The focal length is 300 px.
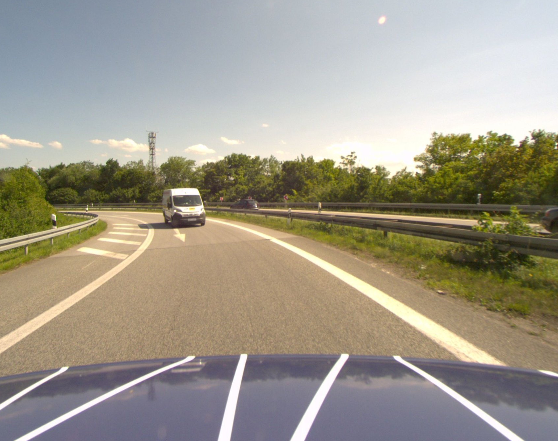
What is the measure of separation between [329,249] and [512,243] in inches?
184

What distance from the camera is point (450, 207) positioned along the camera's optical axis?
749 inches

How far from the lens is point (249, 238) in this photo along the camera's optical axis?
1272cm

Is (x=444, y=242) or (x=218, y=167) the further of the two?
(x=218, y=167)

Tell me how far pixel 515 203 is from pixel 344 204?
12.2 meters

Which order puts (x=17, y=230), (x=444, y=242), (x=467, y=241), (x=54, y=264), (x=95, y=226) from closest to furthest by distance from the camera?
(x=467, y=241)
(x=444, y=242)
(x=54, y=264)
(x=17, y=230)
(x=95, y=226)

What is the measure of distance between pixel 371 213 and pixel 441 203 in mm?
4789

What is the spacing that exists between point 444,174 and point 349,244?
55.3 feet

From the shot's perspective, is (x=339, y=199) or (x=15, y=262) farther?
(x=339, y=199)

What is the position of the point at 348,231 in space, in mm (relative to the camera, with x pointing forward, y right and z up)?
(12262, 2664, -413)

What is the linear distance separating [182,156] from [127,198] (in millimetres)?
16129

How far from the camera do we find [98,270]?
733cm

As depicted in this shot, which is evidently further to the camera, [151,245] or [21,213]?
[21,213]

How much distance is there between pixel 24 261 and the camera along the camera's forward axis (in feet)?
26.8

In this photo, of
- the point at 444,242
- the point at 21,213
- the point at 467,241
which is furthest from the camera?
the point at 21,213

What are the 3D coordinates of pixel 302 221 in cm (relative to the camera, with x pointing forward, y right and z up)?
(1493, 106, -2)

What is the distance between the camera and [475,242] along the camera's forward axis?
635 cm

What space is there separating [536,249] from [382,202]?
74.4ft

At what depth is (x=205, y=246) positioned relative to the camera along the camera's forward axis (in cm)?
1074

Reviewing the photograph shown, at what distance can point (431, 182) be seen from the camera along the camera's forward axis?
2226cm

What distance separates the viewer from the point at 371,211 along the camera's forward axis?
2484cm

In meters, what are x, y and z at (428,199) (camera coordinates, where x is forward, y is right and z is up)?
(22.23, 10.28, 1.55)

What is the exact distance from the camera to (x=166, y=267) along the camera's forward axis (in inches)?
295
